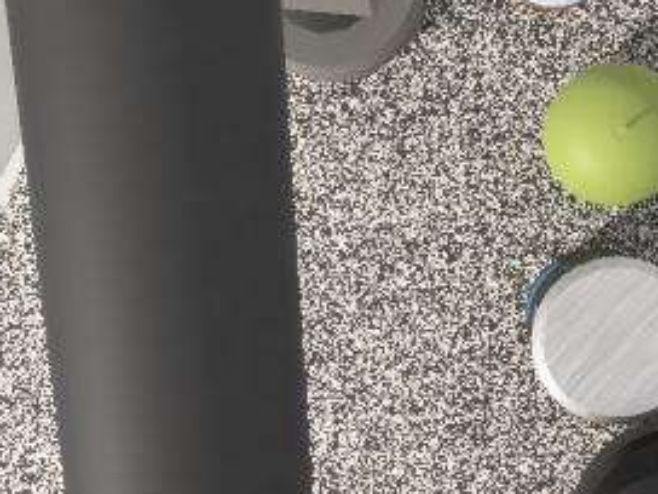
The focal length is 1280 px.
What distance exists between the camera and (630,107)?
0.55m

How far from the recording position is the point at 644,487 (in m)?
0.53

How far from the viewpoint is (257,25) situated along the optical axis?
24.4 centimetres

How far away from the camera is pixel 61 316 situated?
0.829ft

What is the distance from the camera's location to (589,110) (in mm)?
559

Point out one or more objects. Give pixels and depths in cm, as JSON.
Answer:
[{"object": "can", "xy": [613, 335], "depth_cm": 49.6}]

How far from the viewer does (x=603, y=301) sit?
49.6 centimetres
